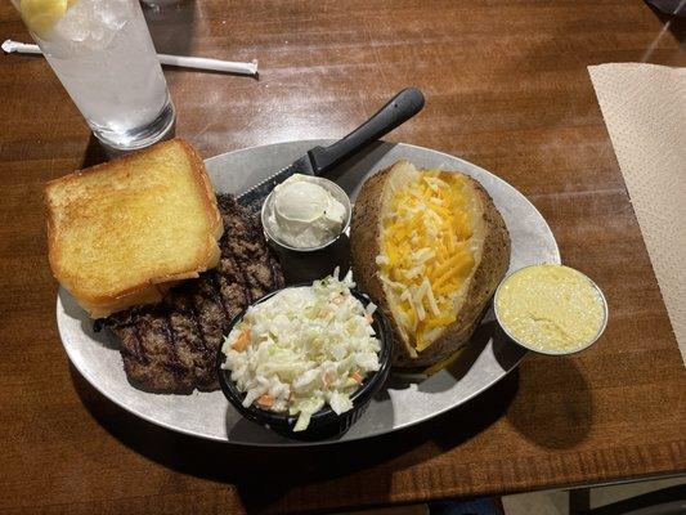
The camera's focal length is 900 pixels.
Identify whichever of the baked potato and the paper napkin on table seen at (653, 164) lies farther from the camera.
paper napkin on table

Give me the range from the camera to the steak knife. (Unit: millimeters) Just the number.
592

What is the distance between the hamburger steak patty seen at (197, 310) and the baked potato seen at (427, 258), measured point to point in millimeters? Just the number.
138

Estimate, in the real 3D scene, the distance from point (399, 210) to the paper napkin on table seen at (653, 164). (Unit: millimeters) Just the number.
223

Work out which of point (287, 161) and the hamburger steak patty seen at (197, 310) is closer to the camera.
hamburger steak patty seen at (197, 310)

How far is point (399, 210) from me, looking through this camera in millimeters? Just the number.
540

